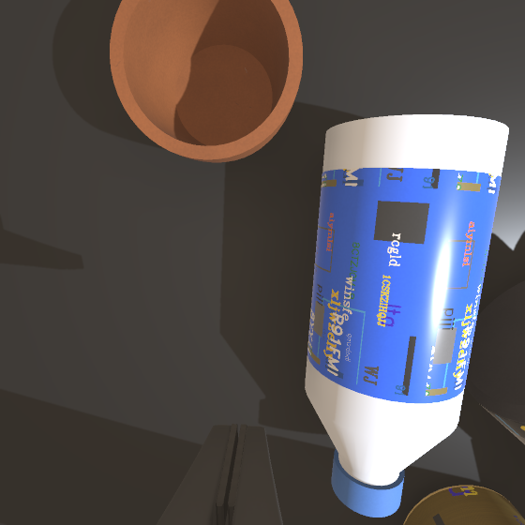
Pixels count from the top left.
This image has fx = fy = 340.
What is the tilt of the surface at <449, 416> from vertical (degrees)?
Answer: 56°.
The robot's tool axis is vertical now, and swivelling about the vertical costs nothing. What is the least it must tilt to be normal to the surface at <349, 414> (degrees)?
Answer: 36°.
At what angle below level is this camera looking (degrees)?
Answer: 80°.
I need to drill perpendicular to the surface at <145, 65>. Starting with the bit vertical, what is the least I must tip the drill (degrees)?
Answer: 84°.
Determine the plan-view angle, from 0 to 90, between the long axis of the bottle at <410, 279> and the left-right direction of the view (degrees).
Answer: 87°.
